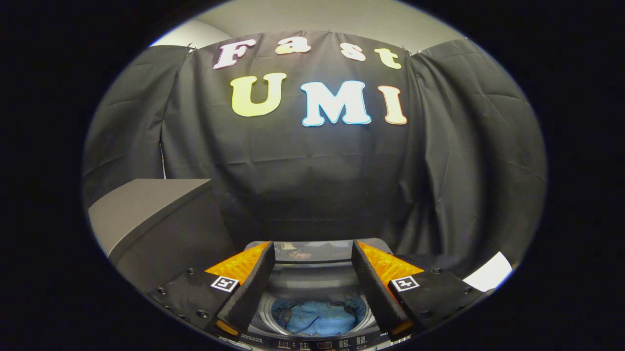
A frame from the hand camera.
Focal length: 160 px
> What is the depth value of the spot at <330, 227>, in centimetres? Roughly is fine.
Close to 94 centimetres.
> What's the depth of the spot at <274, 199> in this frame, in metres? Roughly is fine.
About 0.87 metres.
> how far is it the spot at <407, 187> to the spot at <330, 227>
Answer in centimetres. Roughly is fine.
Estimated: 56 centimetres.
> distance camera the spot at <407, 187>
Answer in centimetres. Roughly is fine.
88 centimetres from the camera.
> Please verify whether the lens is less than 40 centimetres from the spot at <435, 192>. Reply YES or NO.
NO
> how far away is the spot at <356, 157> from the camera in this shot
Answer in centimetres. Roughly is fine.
Depth: 84 centimetres.
